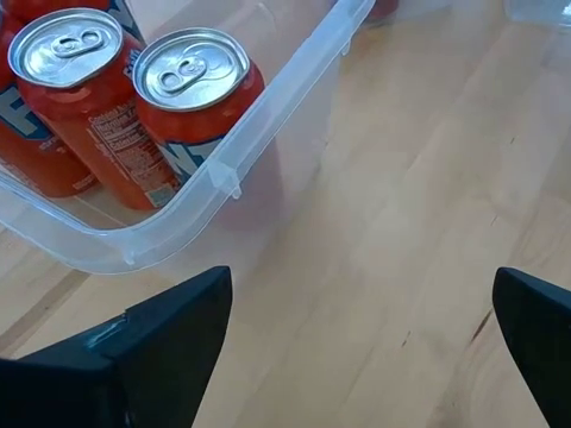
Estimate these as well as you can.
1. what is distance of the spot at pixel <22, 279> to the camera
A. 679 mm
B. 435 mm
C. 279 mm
C.
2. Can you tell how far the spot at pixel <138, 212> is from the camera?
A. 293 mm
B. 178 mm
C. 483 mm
A.
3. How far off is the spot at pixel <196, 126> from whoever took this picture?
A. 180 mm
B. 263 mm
A.
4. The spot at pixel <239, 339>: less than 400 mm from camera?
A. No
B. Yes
B.
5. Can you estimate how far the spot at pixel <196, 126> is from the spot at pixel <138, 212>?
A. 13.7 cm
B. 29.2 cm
A.
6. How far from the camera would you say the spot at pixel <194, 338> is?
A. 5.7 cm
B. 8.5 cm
B.
